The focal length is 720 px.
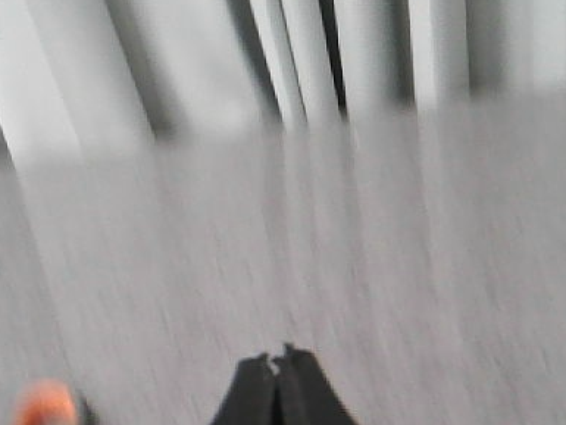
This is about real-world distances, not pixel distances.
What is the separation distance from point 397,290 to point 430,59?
307mm

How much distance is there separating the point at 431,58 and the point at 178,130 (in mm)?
227

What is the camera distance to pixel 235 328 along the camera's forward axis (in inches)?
12.78

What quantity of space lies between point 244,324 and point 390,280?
0.236ft

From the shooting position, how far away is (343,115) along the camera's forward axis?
0.610 m

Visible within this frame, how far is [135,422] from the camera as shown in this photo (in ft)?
0.902

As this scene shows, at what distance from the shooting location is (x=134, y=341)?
32.9 centimetres

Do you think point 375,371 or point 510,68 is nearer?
point 375,371

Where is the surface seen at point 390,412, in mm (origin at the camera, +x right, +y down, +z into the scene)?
(38, 71, 255)

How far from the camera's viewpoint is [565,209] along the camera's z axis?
381mm

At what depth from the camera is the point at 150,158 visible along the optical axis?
22.82 inches

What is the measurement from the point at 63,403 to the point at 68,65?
14.55 inches

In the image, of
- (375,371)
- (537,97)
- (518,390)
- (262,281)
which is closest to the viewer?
(518,390)

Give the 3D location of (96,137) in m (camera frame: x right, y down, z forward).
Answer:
(-0.157, -0.063, 0.606)

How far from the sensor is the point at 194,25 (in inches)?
23.69

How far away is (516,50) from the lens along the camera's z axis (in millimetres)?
599

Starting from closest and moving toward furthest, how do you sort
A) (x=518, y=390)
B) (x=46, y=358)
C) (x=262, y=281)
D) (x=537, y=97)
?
(x=518, y=390), (x=46, y=358), (x=262, y=281), (x=537, y=97)

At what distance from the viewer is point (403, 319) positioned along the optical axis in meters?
0.308

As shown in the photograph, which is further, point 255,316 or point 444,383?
point 255,316

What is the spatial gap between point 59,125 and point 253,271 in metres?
0.309

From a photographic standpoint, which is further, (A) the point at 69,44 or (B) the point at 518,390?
(A) the point at 69,44

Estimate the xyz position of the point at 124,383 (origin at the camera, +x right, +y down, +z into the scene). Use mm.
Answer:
(-66, 71, 301)

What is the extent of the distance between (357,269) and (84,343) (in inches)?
5.30
